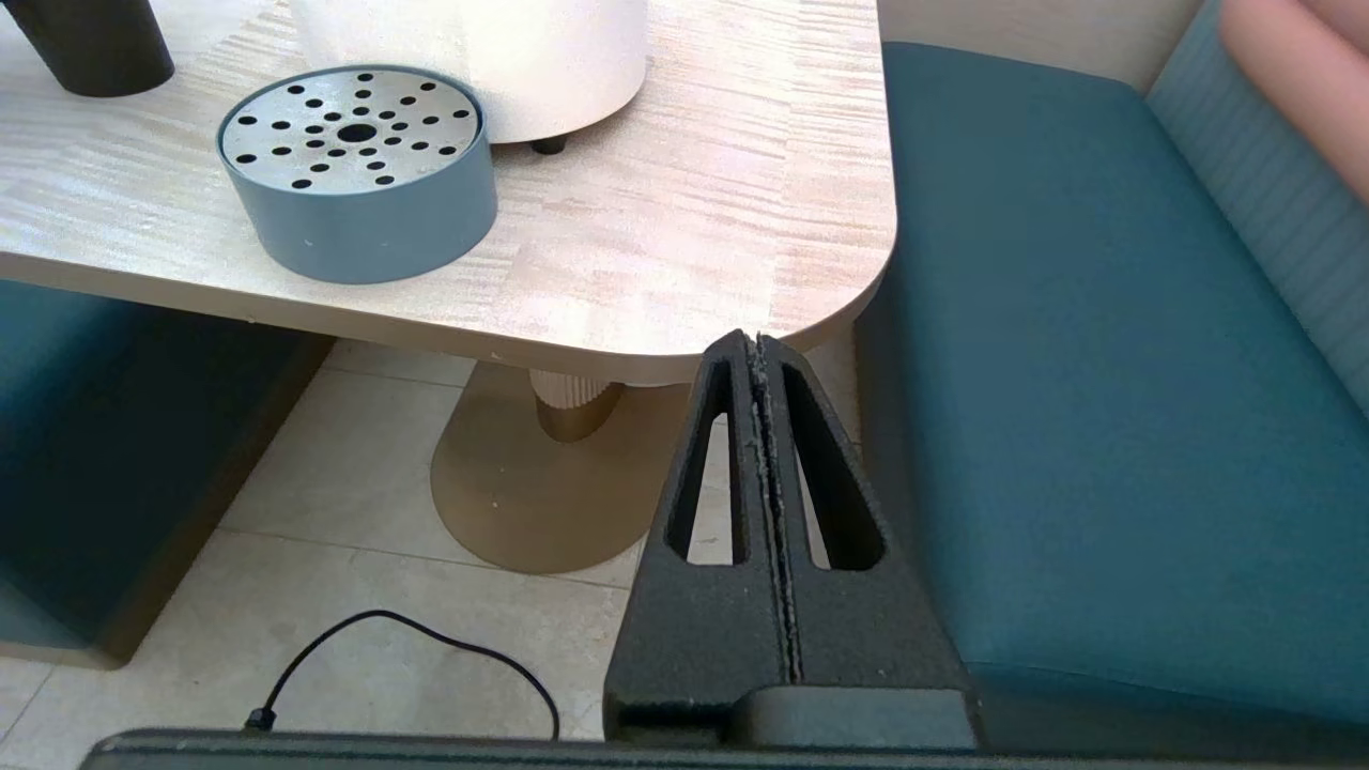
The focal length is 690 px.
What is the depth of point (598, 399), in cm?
114.4
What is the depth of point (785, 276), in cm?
35.6
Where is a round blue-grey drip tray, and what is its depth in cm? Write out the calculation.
Location: (359, 172)
Opposite edges: (238, 195), (490, 152)
Apparent span = √((490 - 238)² + (195 - 152)²) = 256 px
Real span ≈ 11.2 cm
Depth = focal length · real span / apparent span = 690 · 11.2 / 256 = 30.2 cm
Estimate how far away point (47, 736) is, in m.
0.84
